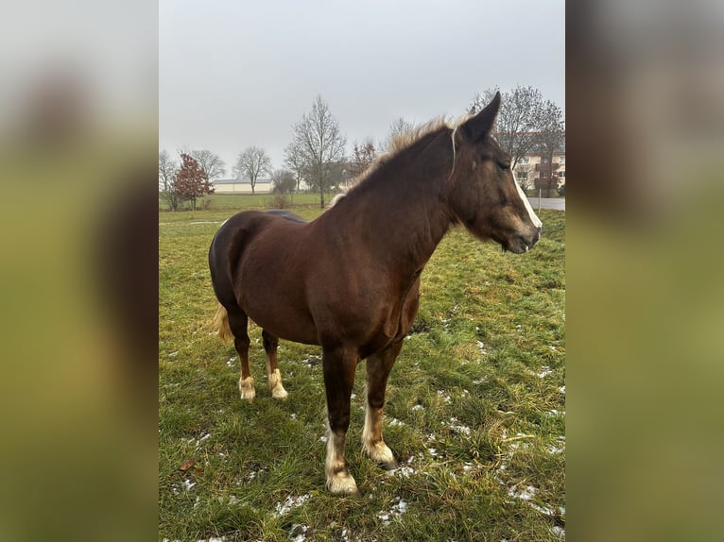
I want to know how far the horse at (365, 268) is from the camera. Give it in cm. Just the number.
211.2
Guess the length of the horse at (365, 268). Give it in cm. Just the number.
210.0
